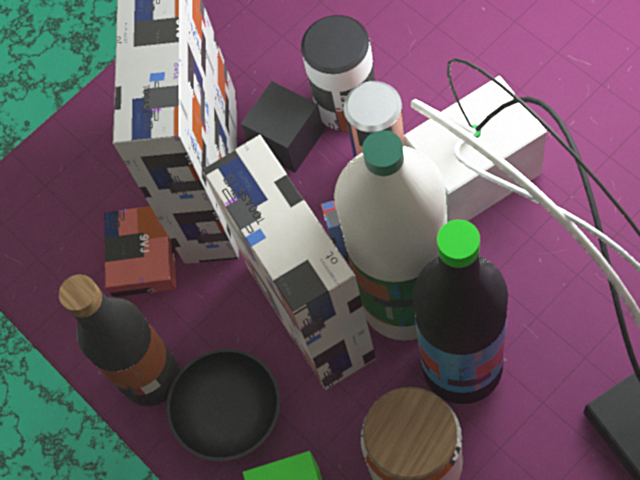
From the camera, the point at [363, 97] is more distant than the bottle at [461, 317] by 17.6 cm.
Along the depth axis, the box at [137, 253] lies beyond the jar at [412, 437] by 19.4 cm.
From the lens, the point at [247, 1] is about 130.5 cm away.
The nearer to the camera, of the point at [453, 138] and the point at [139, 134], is the point at [139, 134].
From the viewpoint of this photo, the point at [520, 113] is 110.7 cm away.
